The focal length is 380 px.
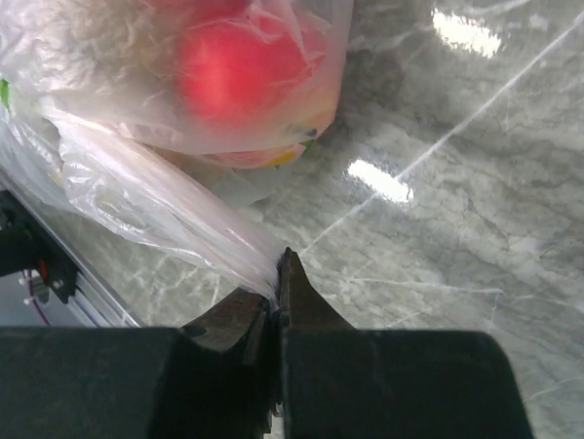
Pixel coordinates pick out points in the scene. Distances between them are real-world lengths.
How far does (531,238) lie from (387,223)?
7.7 centimetres

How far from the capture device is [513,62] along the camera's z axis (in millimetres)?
179

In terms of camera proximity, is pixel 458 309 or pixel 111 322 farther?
pixel 111 322

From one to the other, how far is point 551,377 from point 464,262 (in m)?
0.074

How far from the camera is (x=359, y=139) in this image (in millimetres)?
234

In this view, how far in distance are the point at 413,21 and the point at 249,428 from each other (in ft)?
0.676

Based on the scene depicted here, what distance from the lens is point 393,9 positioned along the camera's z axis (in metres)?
0.204

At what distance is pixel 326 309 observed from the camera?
3.56 inches

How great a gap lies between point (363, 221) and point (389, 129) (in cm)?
6.0

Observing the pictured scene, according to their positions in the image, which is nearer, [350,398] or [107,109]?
[350,398]

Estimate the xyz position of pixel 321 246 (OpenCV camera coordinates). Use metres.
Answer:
(0.020, 0.019, 0.269)

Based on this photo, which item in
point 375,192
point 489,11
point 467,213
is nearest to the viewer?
point 489,11

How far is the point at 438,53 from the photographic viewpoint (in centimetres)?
19.7

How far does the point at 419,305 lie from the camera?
0.237 m

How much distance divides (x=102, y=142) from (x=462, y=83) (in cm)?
17.1

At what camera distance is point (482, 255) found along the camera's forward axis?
0.687 ft

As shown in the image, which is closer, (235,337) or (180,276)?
(235,337)

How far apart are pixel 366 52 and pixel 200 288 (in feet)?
0.814

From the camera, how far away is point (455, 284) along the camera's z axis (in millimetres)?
222

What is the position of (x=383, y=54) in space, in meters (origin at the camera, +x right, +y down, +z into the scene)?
(0.052, -0.093, 0.213)

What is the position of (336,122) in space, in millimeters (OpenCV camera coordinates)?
(28, -61, 239)

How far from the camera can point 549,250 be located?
19.0 centimetres

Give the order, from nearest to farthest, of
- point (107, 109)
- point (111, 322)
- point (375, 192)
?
point (107, 109) → point (375, 192) → point (111, 322)
